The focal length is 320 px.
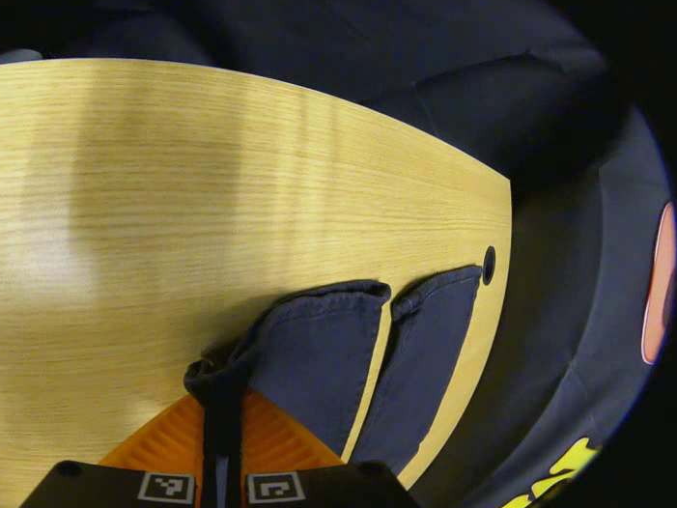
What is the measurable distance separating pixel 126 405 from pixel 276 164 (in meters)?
0.157

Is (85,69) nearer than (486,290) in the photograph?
Yes

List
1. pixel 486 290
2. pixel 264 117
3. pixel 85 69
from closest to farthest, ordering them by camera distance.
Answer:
1. pixel 85 69
2. pixel 264 117
3. pixel 486 290

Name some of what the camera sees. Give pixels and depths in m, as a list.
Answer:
- wooden table (48, 203): 0.077 m

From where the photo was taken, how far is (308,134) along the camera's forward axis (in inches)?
6.24

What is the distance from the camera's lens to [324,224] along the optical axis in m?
0.174

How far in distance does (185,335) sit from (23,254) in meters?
0.084

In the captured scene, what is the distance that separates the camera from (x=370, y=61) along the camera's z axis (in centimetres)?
45.4

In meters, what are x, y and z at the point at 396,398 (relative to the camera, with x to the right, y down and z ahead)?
(0.066, 0.150, 0.265)

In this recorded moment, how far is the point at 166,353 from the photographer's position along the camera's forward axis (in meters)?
0.118

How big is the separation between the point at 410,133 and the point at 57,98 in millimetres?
231

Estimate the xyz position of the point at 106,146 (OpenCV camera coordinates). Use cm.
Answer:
(-8.6, -5.2, 9.0)

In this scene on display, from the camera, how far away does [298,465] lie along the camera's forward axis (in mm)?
72

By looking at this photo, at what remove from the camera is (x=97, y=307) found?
9.4 cm

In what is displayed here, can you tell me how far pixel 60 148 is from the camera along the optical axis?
77 mm

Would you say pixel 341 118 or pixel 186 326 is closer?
pixel 186 326

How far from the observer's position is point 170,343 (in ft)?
0.390

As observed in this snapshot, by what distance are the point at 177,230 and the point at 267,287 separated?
0.058 m
